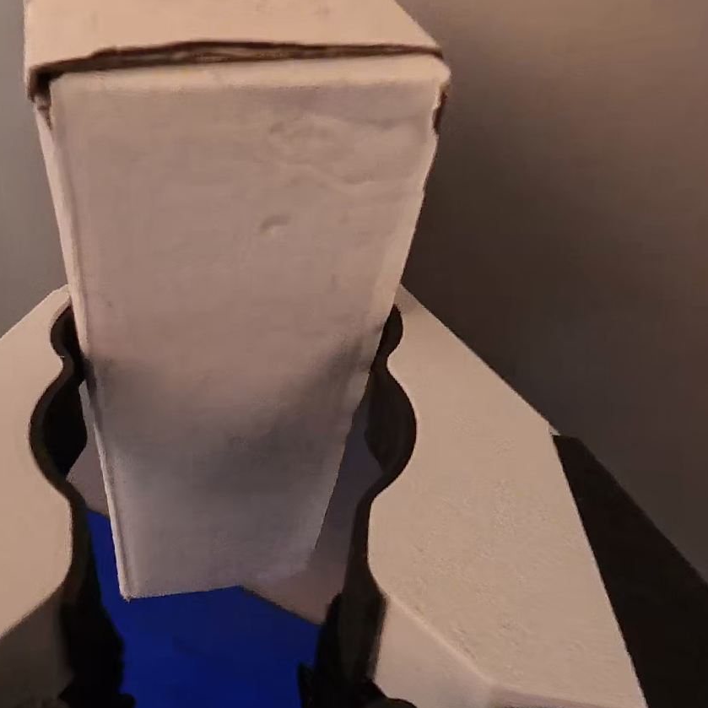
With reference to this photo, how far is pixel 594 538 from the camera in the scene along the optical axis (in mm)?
83

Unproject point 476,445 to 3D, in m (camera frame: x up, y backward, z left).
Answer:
(-0.012, -0.095, -0.015)

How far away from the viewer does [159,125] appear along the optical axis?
0.08 metres

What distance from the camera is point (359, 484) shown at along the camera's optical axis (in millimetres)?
259

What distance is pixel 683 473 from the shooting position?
0.21m

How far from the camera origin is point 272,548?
170mm

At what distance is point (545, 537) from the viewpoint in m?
0.08

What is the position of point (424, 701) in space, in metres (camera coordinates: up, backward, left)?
(-0.035, -0.071, -0.006)

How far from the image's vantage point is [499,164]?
21.2cm

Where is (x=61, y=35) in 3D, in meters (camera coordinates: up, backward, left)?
(0.039, -0.078, 0.037)

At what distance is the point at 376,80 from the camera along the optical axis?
8.7cm

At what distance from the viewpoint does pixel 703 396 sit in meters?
0.21
